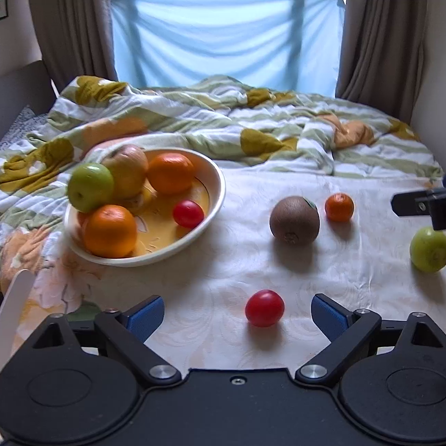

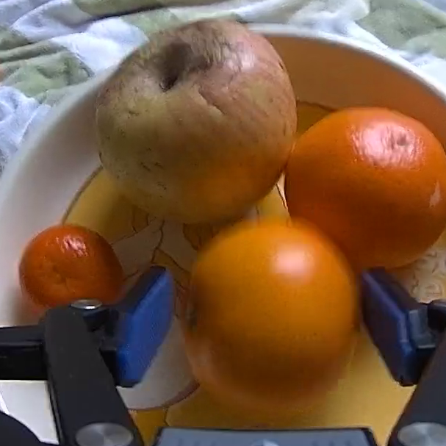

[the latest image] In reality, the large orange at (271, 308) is 3.9 centimetres wide.
